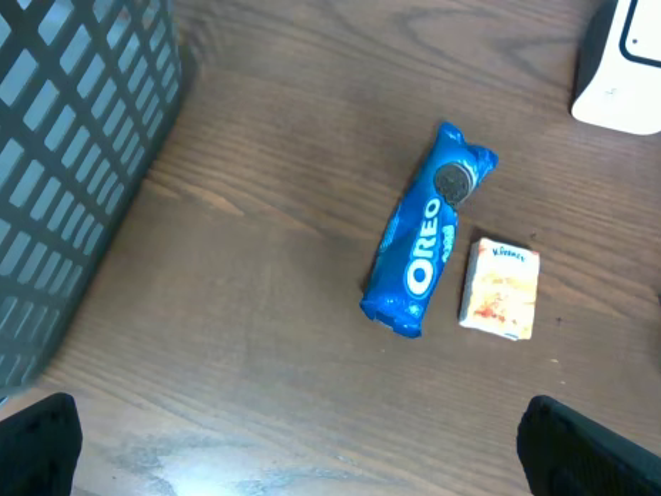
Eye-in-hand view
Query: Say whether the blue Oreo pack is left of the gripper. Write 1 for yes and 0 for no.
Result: 0
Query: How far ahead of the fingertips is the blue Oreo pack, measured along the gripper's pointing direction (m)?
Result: 0.282 metres
